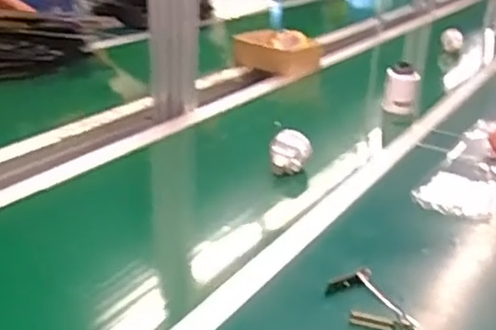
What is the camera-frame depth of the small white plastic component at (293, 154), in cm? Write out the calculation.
Edges: (290, 128), (290, 174)
Physical span parallel to the image plane ≈ 8.8 cm
Span in the image = 174 − 128 = 46 px
Focal length ≈ 660 px
Distance from the camera = focal length × physical span / span in the image = 660 × 8.8 / 46 = 126.3 cm
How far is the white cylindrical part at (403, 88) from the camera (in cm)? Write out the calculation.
Edges: (405, 61), (398, 114)
Physical span parallel to the image plane ≈ 13.7 cm
Span in the image = √((405 − 398)² + (114 − 61)²) = 53 px
Distance from the camera = focal length × physical span / span in the image = 660 × 13.7 / 53 = 170.6 cm
